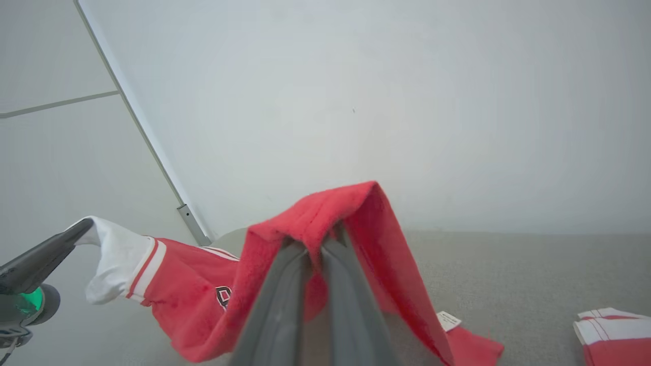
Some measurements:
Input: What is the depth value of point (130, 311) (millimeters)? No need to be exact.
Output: about 514 millimetres
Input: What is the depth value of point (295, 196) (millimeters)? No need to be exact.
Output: about 802 millimetres
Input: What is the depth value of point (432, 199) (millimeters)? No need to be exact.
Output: about 588 millimetres
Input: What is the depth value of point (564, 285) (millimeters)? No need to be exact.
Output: about 298 millimetres
